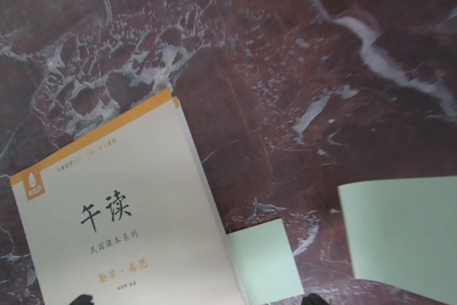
Which way would a fan aimed from the book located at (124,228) at the pale green paper sticky note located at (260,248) push the air, left or right as seen by the camera? right
Does moving the pale green paper sticky note a short way to the left in the image take it farther from the book? no
